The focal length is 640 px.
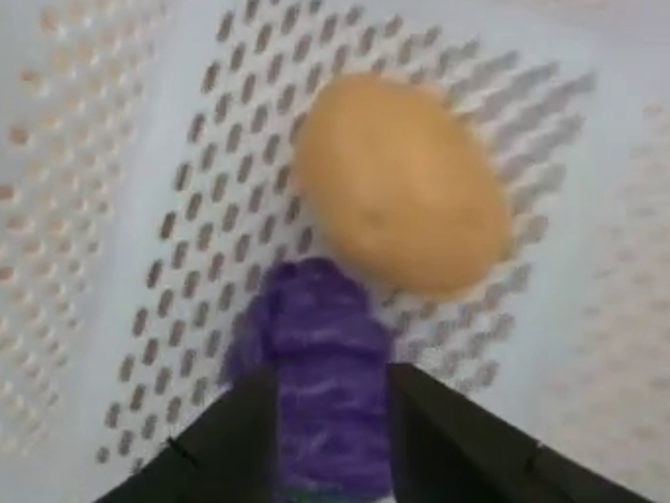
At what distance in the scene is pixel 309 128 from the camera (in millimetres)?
149

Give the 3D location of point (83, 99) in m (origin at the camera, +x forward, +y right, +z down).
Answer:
(0.157, -0.064, -0.039)

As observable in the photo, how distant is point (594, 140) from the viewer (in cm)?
18.5

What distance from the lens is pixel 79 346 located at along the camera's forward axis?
0.17 meters

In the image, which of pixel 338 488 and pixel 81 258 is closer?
pixel 338 488

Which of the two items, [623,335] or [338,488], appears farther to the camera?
[623,335]

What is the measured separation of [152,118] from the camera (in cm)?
17.3

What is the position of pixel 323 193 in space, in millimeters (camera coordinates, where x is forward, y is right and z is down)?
(143, -3, -13)

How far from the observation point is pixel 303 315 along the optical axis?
0.14 m

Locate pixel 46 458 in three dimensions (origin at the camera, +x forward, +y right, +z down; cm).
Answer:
(17.1, -8.2, 5.9)

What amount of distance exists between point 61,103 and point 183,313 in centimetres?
6.4

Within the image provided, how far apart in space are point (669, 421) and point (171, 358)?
5.59 inches

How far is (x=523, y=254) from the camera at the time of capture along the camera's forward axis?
0.18 meters

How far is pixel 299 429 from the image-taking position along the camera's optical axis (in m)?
0.13

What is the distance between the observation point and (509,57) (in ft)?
0.59

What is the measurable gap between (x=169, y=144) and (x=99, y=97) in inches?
0.89

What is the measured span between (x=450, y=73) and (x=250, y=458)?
0.14 metres

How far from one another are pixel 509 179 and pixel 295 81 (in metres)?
0.06

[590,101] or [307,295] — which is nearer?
[307,295]

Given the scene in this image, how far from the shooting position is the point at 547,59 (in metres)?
0.18
